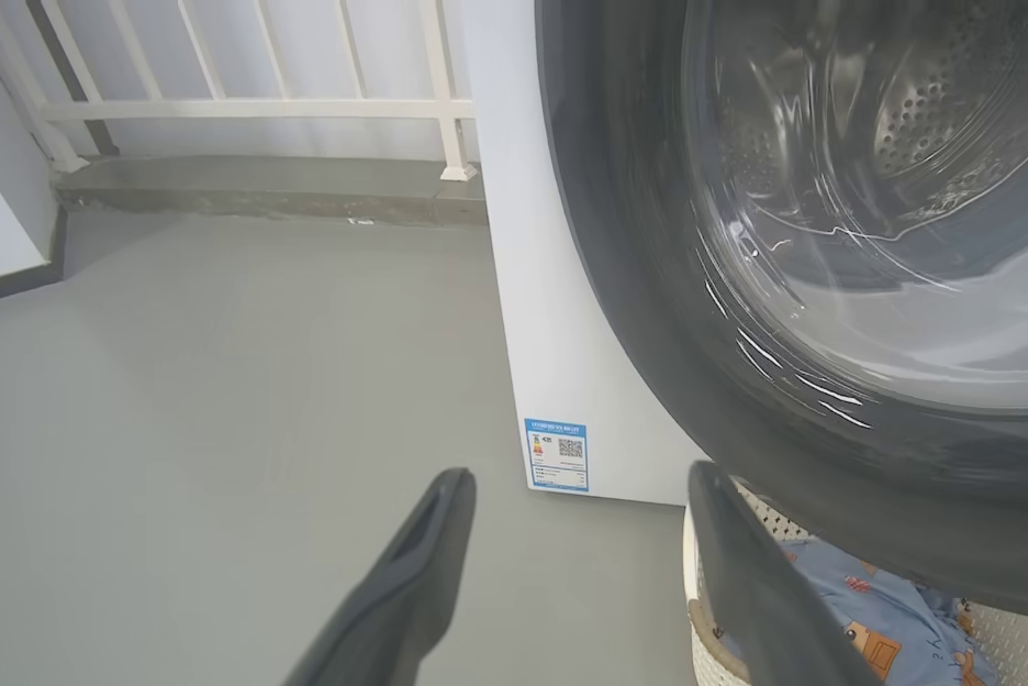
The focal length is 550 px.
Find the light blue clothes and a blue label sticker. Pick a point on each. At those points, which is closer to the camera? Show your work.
Light blue clothes: at (883, 627), depth ≈ 43.3 cm
Blue label sticker: at (556, 454), depth ≈ 59.1 cm
Compare the depths: 43.3 < 59.1
Answer: light blue clothes
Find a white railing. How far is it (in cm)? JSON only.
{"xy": [257, 109], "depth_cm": 119.9}
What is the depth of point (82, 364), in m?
0.860
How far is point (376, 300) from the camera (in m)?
0.988
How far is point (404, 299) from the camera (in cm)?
98.6
